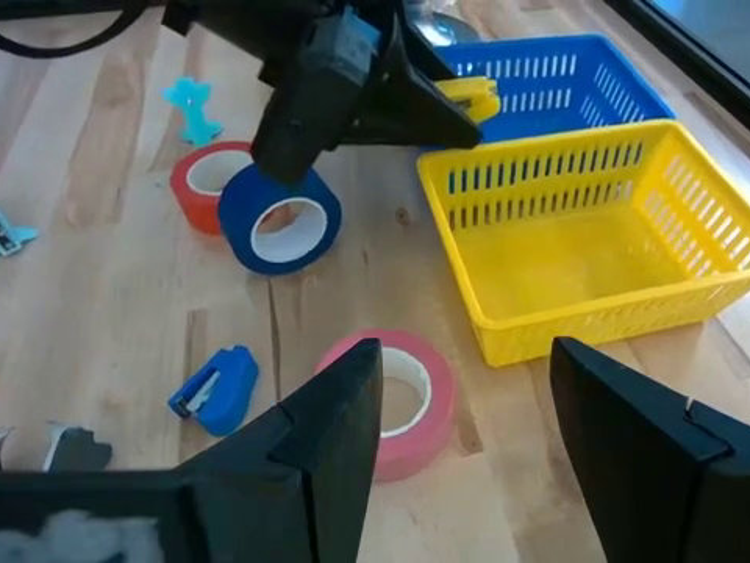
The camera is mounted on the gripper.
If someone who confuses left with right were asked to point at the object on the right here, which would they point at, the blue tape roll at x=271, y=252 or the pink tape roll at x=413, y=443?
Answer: the blue tape roll
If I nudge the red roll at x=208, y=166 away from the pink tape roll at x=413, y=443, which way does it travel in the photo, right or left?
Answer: left
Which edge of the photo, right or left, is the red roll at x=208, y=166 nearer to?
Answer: left
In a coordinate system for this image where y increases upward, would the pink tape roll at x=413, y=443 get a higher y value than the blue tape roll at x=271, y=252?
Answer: no
